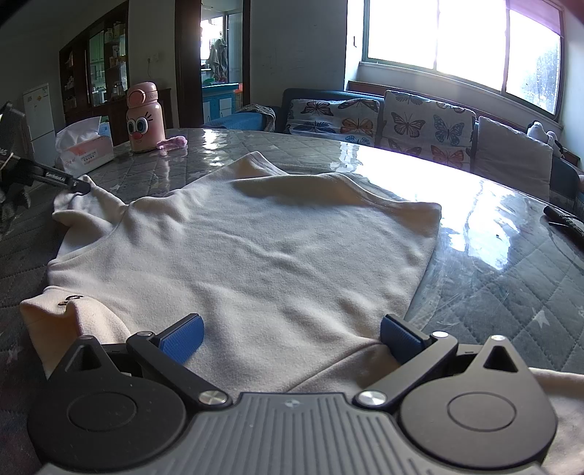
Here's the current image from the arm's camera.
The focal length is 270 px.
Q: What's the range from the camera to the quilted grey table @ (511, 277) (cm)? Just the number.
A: 19.9
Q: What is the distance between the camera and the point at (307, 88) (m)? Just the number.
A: 1.757
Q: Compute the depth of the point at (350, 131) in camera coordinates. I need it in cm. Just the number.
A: 155.6
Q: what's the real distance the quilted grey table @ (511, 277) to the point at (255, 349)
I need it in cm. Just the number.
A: 24.2
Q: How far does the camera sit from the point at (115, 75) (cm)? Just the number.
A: 234.0
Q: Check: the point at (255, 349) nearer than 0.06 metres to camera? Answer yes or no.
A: no
